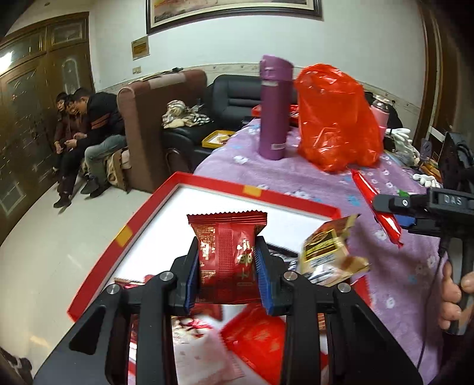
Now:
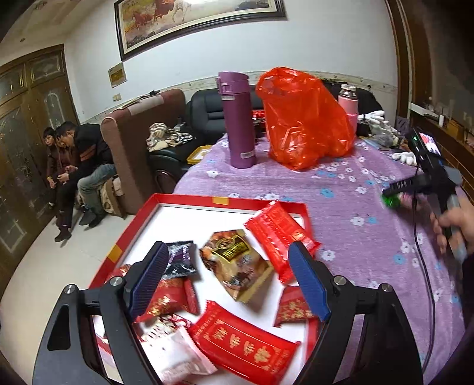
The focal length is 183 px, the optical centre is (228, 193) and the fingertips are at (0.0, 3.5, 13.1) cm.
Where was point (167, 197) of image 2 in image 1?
[190, 178]
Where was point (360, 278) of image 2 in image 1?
[379, 293]
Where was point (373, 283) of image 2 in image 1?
[389, 299]
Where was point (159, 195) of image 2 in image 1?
[181, 174]
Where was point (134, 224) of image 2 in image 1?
[149, 203]
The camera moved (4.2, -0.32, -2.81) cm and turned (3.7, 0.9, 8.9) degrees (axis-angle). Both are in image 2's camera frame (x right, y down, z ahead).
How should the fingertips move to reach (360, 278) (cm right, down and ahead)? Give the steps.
In image 1: (379, 293)
Lens distortion: too large to triangulate
Depth ≈ 17.0 cm
Right of the camera ≈ 17.0 cm
Down from the camera ≈ 10.9 cm
Offset = (right, down, depth) − fingertips = (17.0, 10.9, 17.0) − (0.0, 3.5, 13.1) = (17.0, 7.4, 3.9) cm
If I closed now, would that point be between the fingertips? no
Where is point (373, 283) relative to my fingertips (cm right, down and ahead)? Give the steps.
In image 1: (389, 299)
Lens distortion: too large to triangulate
Depth ≈ 15.7 cm
Right of the camera ≈ 18.7 cm
Down from the camera ≈ 11.5 cm
Offset = (right, down, depth) − fingertips = (18.7, 11.5, 15.7) − (0.0, 3.5, 13.1) = (18.7, 8.0, 2.6) cm
If I closed now, would that point be between the fingertips? no
